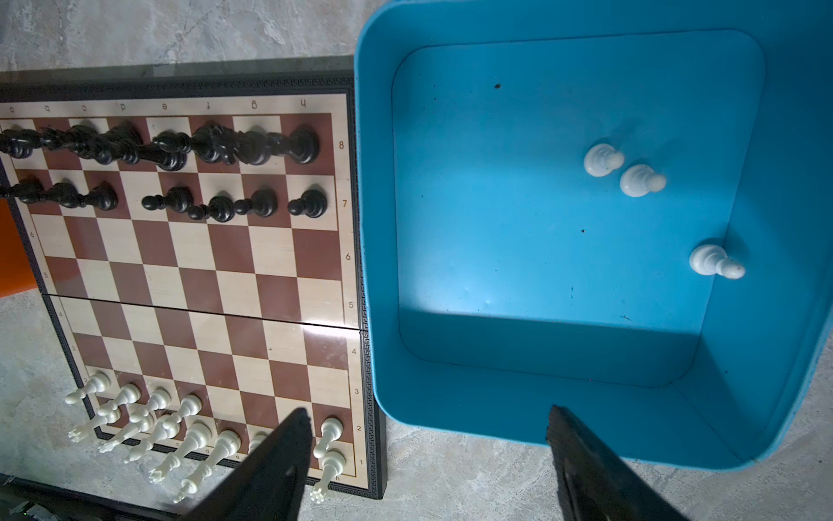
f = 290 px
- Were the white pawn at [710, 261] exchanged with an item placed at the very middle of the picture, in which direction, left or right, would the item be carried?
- Right.
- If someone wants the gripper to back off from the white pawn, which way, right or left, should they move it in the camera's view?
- Left.
